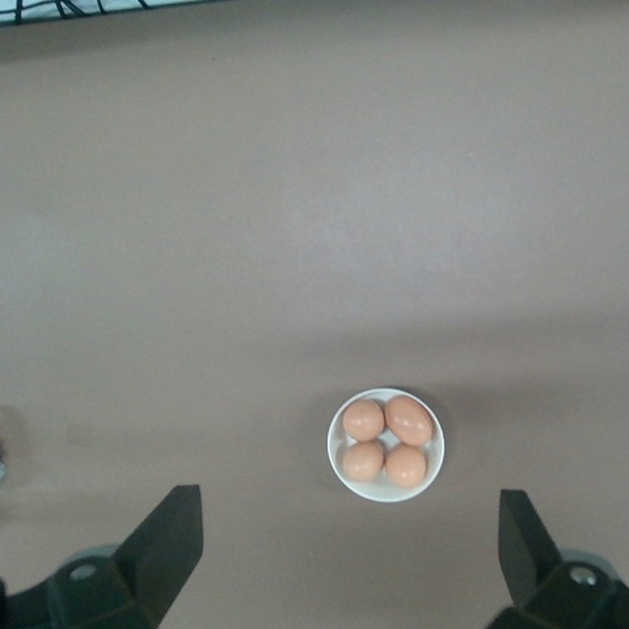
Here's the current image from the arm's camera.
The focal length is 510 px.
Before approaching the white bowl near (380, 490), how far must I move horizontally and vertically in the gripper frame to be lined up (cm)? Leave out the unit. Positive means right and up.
[+0.6, -16.3]
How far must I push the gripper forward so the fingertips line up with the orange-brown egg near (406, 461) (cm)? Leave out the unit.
34.0
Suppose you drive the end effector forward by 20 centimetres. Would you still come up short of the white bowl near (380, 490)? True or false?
true
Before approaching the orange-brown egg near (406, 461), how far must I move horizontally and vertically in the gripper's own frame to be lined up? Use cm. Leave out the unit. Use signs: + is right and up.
[+3.3, -12.9]
